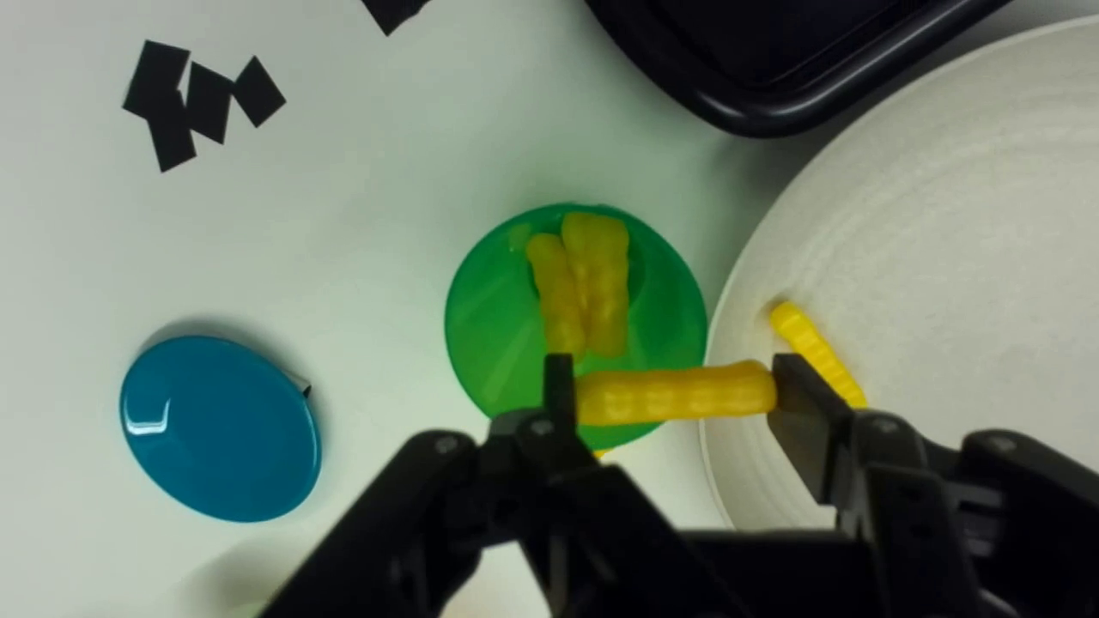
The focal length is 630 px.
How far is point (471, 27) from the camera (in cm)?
23.7
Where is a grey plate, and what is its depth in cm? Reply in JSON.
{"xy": [944, 258], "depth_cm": 24.2}
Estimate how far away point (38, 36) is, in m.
0.255
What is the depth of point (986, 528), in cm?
11.5
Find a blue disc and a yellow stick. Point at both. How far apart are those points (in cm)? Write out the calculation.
Blue disc: at (220, 428), depth ≈ 29.9 cm
Yellow stick: at (687, 396), depth ≈ 14.9 cm
Difference in the image plane ≈ 19.3 cm
Depth difference = 29.9 - 14.9 = 15.0 cm
Straight-line distance = sqrt(difference in the image plane^2 + depth difference^2) = sqrt(19.3^2 + 15.0^2) = 24.4 cm
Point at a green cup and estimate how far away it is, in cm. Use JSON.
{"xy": [490, 343], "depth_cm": 21.9}
